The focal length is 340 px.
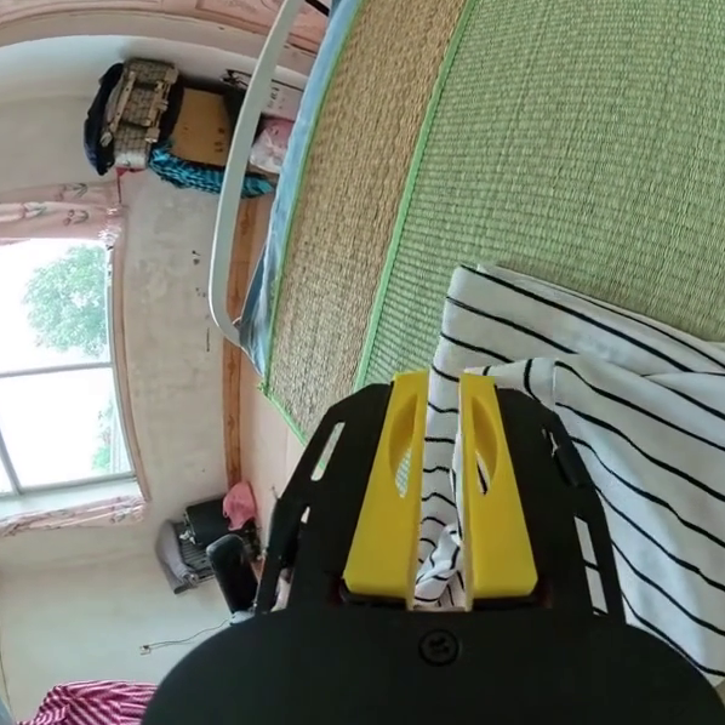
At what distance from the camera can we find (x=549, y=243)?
175mm

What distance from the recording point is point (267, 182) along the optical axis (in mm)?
1576

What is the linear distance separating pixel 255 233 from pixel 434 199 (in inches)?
82.33

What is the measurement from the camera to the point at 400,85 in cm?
28.2

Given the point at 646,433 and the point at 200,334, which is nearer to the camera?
the point at 646,433

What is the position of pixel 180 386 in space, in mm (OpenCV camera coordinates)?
(-1344, 150, 2328)

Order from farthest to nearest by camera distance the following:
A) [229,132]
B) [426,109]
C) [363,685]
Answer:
[229,132] → [426,109] → [363,685]

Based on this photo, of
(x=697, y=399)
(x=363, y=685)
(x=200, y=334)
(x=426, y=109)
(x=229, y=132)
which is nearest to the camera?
(x=363, y=685)

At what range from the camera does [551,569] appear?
52 millimetres

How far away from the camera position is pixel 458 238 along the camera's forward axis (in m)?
0.233

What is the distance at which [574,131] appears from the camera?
0.153 metres

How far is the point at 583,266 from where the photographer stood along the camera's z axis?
0.521ft

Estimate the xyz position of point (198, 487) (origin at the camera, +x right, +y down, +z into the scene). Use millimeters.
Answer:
(-1478, 1047, 2703)

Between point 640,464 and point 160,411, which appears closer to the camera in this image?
point 640,464

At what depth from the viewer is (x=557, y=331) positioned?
163mm

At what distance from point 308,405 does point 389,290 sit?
0.648 ft

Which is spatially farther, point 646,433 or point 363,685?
point 646,433

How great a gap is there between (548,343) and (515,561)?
14.3 centimetres

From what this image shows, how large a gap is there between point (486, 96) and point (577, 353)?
207mm

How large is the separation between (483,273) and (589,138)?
0.362 feet

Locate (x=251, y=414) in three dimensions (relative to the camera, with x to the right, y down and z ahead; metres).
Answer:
(-0.793, 0.349, 2.342)

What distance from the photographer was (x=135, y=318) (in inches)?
77.79

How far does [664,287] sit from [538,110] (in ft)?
0.476
